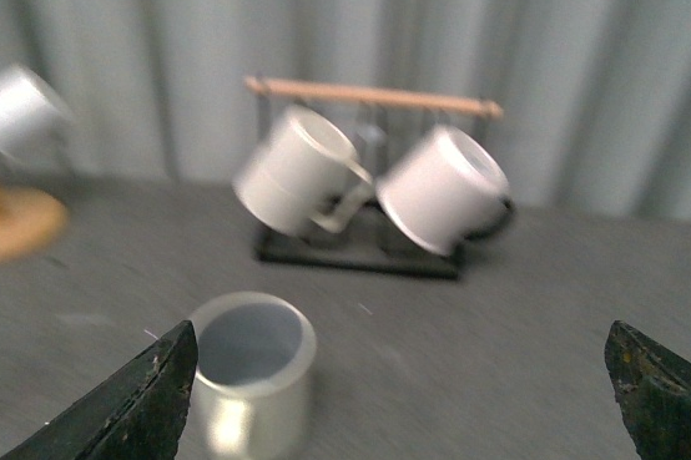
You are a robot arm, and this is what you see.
lateral move to align with the small white cup @ [293, 172] - left 0.06 metres
the small white cup @ [293, 172] ahead of fingertips along the tool axis - 0.34 metres
